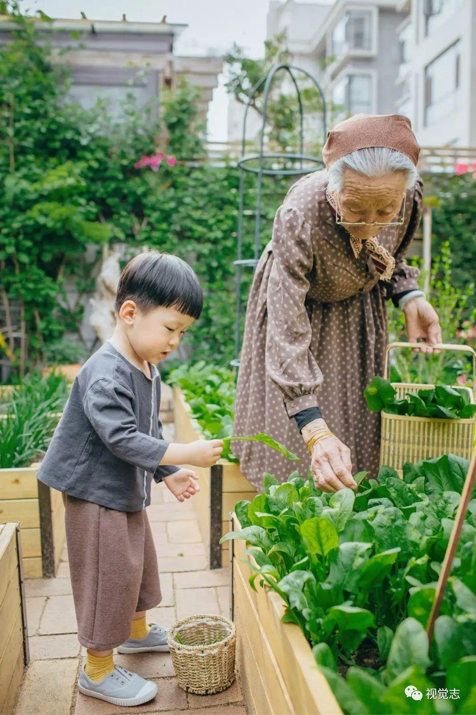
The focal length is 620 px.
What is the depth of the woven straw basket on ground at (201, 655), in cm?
160.7
